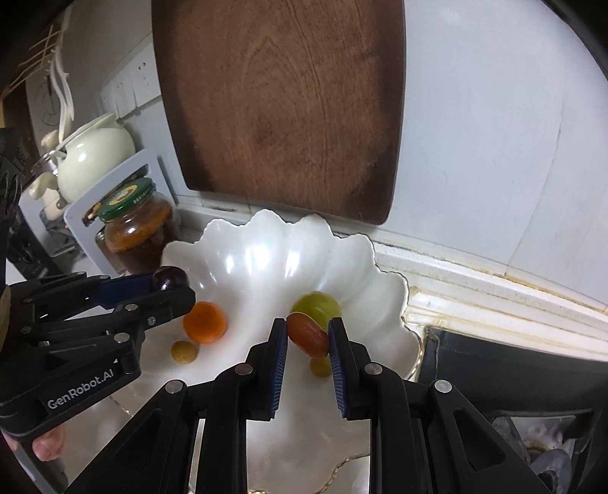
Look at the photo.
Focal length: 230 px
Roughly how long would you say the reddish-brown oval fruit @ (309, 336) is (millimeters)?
Approximately 28 mm
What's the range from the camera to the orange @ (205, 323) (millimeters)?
Approximately 209 mm
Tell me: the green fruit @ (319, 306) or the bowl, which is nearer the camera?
The green fruit
